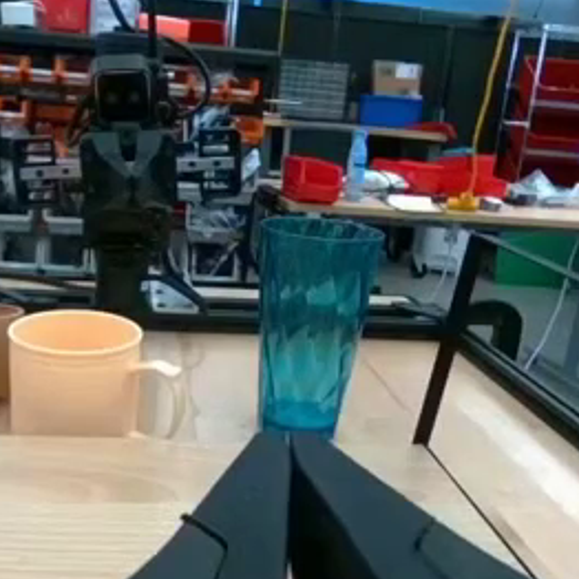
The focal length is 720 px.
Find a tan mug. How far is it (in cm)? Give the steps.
Position in the image: (80, 367)
Endpoints: (11, 371), (179, 374)
Span in pixels = √((179 - 11)² + (374 - 371)²) = 168 px
Physical span ≈ 10.4 cm
Distance = focal length · physical span / span in pixels = 720 · 10.4 / 168 = 44.6 cm
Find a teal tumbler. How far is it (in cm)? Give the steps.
Position in the image: (321, 253)
Endpoints: (261, 321), (360, 329)
Span in pixels = √((360 - 261)² + (329 - 321)²) = 99 px
Physical span ≈ 7.1 cm
Distance = focal length · physical span / span in pixels = 720 · 7.1 / 99 = 51.6 cm
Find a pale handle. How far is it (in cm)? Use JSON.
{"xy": [158, 367], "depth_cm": 44.8}
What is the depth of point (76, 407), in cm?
43.9
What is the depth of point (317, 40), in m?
4.169
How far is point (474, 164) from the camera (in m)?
2.572
